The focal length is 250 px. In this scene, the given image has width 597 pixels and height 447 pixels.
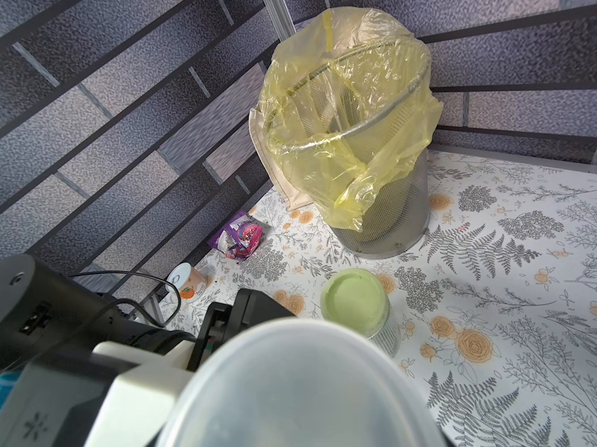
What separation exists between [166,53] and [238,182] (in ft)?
1.10

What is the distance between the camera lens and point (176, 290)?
0.56 m

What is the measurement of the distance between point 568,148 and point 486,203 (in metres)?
0.17

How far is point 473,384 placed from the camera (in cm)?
31.6

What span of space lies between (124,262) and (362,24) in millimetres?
708

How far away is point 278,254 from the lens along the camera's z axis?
1.975 feet

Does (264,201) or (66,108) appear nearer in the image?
(66,108)

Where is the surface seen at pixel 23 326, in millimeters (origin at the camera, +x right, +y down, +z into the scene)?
(-137, 48, 123)

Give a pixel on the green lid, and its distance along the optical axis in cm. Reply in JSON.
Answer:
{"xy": [355, 302], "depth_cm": 30.0}

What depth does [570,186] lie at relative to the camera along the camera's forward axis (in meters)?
0.41

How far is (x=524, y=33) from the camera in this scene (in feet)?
1.29

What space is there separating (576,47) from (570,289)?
319 millimetres

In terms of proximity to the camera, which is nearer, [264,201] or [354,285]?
[354,285]

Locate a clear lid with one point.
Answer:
(294, 387)

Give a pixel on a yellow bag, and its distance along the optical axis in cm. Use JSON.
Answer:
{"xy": [321, 166], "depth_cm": 30.7}

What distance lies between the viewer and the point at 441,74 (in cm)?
51.6

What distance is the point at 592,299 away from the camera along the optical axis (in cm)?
31.7

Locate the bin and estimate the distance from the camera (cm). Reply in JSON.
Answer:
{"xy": [388, 216], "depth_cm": 39.7}

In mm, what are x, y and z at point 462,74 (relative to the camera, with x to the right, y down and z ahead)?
(316, -268, 490)

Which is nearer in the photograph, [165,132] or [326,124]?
[326,124]

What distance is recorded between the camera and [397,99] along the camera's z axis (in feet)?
0.90
